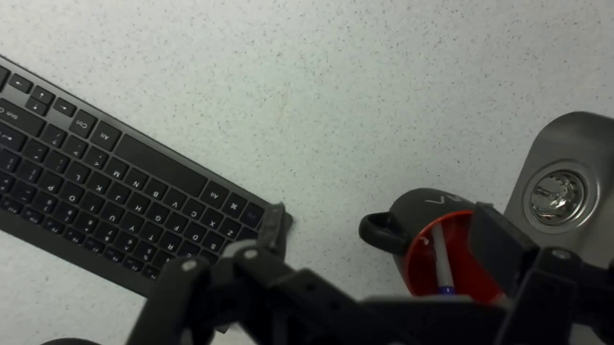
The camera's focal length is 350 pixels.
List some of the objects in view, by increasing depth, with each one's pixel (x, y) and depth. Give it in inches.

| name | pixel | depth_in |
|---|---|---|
| white marker | [444, 277] | 11.1 |
| black mug | [403, 231] | 11.2 |
| black keyboard | [79, 184] | 12.1 |
| stainless steel sink | [562, 195] | 21.3 |
| metal sink strainer | [558, 197] | 21.4 |

